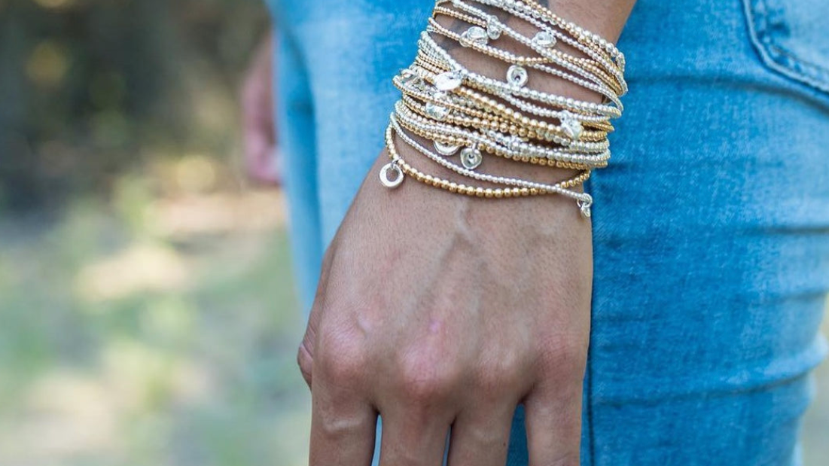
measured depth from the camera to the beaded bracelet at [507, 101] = 48 centimetres
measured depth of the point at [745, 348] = 54 centimetres
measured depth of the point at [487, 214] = 47 centimetres
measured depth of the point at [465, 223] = 47 centimetres
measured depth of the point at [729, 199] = 53 centimetres
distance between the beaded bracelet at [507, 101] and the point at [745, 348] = 14 centimetres
